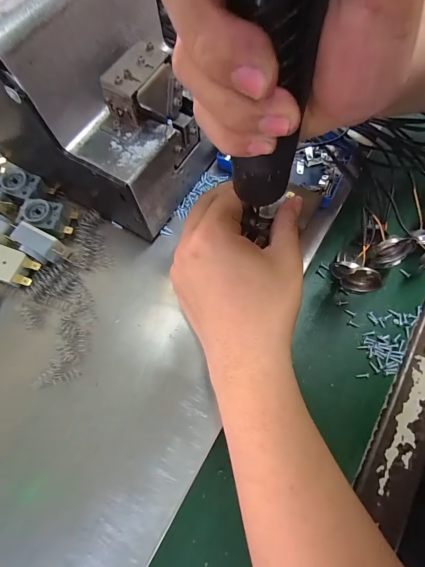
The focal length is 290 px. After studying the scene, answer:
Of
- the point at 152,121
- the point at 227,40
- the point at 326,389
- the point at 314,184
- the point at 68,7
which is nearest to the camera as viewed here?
the point at 227,40

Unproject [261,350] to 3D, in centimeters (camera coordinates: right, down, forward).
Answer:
(2.8, 3.9, 16.7)

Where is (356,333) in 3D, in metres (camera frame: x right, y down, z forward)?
(0.122, 0.043, 0.247)

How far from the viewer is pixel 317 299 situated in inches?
10.10

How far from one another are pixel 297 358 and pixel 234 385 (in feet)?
0.314

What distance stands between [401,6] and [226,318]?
0.471 feet

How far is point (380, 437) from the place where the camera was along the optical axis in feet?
0.717

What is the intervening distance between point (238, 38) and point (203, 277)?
11.3cm

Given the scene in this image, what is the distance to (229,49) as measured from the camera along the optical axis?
89mm

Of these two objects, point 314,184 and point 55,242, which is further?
point 314,184

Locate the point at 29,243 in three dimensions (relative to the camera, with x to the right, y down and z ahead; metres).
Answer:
(-0.149, -0.032, 0.236)

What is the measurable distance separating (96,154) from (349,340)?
0.789ft

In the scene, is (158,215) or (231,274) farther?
(158,215)

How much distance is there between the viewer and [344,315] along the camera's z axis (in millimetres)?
252

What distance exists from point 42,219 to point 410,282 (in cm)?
32.9

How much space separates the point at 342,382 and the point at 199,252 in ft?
0.530

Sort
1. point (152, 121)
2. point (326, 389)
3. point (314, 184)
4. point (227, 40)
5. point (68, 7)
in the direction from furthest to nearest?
point (314, 184) > point (326, 389) > point (152, 121) > point (68, 7) > point (227, 40)

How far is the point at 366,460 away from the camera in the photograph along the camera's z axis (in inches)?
8.43

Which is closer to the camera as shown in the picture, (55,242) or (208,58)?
(208,58)

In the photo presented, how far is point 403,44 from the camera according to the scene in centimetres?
9.8

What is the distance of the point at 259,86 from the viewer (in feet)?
0.312

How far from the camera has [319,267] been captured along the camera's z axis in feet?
0.877

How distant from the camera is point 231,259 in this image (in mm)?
169
